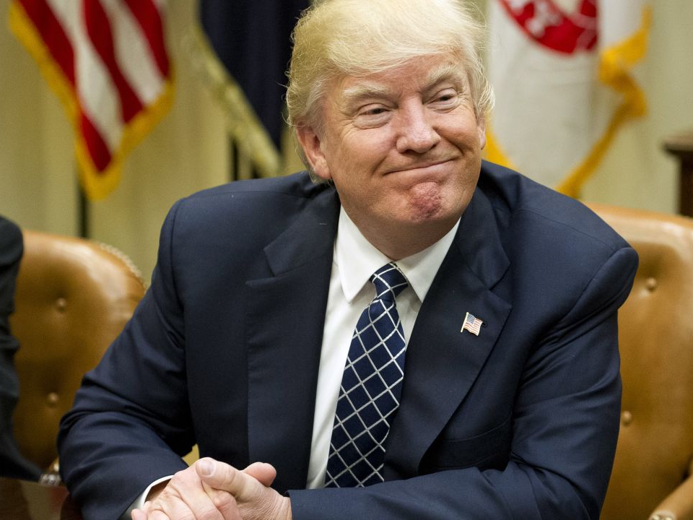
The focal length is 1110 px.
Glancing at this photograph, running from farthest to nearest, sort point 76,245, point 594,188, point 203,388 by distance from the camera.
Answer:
1. point 594,188
2. point 76,245
3. point 203,388

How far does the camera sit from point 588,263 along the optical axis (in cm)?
178

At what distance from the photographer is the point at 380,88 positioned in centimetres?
170

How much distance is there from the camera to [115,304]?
2.38 meters

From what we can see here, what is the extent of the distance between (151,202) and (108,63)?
0.81 m

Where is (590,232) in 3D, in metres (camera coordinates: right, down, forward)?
(0.40, -0.04, 1.83)

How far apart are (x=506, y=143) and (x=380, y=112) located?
1807 mm

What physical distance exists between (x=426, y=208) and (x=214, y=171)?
10.1 ft

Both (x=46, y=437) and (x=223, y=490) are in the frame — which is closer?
(x=223, y=490)

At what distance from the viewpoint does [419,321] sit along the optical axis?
1815 millimetres

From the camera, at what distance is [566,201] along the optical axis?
1914 mm

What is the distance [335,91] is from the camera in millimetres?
1777

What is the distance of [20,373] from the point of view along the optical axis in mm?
2484

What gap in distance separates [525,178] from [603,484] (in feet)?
1.91

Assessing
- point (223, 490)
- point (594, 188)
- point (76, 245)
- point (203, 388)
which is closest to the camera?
point (223, 490)

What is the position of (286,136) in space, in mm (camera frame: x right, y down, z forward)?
(-237, -488, 4384)

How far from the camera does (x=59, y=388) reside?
2.47 m

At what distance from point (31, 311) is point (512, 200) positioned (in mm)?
1132

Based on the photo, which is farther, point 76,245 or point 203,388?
point 76,245

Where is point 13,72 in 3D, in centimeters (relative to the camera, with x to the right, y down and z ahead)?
(-135, -76, 457)

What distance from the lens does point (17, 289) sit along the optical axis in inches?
97.3

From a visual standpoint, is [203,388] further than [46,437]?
No

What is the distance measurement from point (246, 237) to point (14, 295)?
2.15ft
